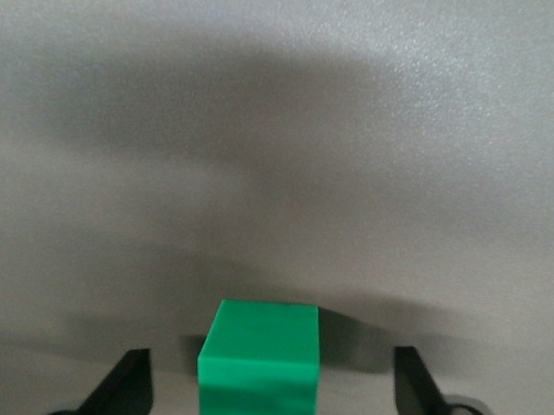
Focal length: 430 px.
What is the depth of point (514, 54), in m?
0.127
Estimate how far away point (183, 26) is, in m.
0.128
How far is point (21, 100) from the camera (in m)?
0.135
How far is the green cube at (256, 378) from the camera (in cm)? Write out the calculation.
Physical size ~ 3.4 cm
Endpoints: (198, 375), (317, 383)
Apparent size = sqrt((317 - 198)**2 + (383 - 375)**2) = 119 px
Distance from the camera = focal length * physical size / apparent size = 430 * 3.4 / 119 = 12.3 cm
